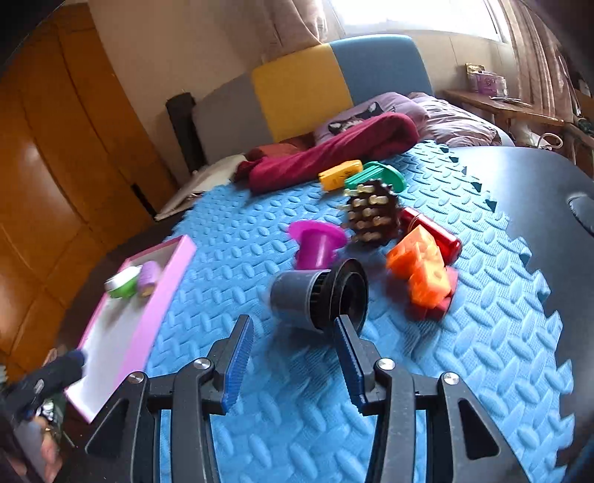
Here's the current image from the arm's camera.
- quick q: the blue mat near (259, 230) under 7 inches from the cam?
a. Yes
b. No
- b.
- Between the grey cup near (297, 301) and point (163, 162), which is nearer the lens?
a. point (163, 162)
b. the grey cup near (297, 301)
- b.
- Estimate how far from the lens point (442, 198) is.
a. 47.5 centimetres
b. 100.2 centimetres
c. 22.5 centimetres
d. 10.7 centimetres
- c.
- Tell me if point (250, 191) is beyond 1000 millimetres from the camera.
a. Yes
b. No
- b.
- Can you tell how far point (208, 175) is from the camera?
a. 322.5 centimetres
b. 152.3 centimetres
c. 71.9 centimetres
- c.
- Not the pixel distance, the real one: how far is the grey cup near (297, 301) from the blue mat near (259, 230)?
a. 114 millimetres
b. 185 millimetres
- b.
